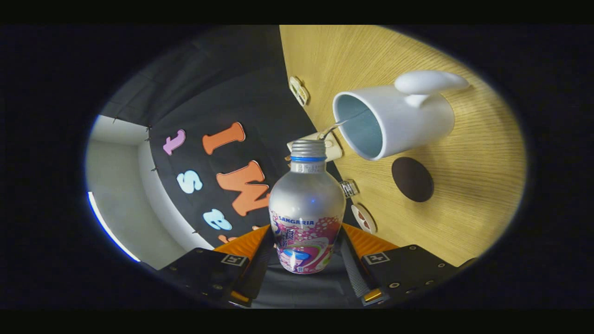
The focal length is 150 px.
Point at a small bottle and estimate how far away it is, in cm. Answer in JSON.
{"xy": [308, 201], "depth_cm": 9.8}
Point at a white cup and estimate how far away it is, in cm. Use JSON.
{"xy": [405, 119], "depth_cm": 7.0}
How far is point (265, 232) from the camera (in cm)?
12.0
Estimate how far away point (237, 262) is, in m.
0.067
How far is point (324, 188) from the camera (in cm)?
10.4
